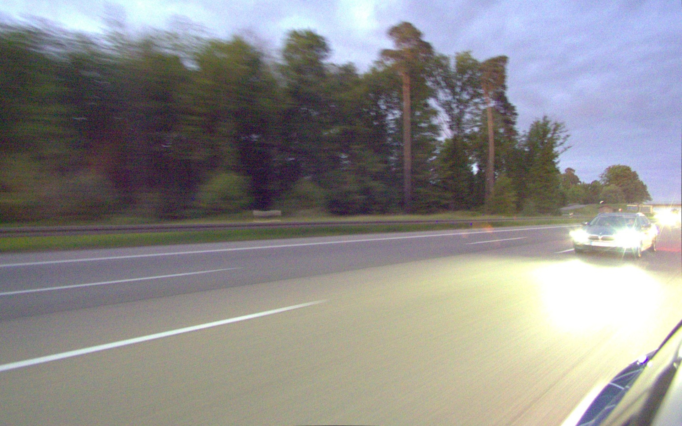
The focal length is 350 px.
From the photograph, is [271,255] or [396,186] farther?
[396,186]

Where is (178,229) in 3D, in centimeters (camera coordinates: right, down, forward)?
(-655, 81, 1463)

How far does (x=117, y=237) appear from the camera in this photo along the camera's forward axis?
553 inches

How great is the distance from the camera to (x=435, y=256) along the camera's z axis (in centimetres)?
1127

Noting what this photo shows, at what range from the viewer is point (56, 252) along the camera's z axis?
11760mm

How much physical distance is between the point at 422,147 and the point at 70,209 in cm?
4545

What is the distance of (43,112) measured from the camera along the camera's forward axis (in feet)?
79.9

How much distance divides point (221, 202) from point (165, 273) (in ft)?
68.5

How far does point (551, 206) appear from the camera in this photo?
77.4 metres

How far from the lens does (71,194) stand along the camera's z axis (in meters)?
22.4

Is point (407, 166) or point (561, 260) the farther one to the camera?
point (407, 166)

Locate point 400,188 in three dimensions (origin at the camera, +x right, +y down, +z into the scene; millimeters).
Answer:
(9569, -2920, 52814)

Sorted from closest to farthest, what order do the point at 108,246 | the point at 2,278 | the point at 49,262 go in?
the point at 2,278
the point at 49,262
the point at 108,246

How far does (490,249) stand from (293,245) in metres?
7.58

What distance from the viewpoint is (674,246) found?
15027 mm

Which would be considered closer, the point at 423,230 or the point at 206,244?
the point at 206,244

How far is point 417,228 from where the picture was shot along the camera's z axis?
2618 centimetres

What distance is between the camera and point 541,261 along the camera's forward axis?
10.3 m

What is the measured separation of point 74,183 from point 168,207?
9.27m

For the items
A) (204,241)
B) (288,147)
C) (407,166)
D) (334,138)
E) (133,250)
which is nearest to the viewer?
(133,250)

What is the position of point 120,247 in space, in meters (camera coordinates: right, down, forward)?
(-8.11, 1.39, 13.27)

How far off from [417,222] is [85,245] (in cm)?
1940

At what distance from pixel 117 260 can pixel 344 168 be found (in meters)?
37.7
